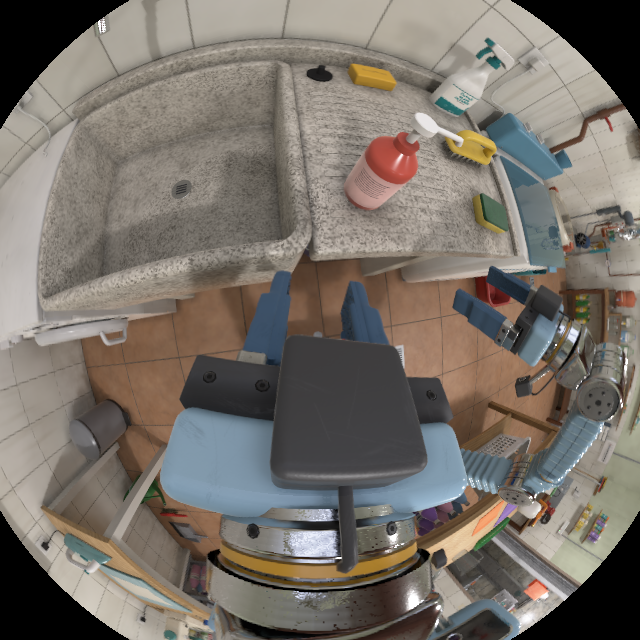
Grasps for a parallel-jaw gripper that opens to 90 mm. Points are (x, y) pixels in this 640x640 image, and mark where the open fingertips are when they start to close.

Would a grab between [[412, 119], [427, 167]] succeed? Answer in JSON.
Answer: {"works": true}

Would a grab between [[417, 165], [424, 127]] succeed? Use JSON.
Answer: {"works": true}

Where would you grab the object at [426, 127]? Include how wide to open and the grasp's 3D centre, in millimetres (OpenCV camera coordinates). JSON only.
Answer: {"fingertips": [[405, 122], [427, 157]], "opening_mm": 49, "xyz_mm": [101, -190, 166]}

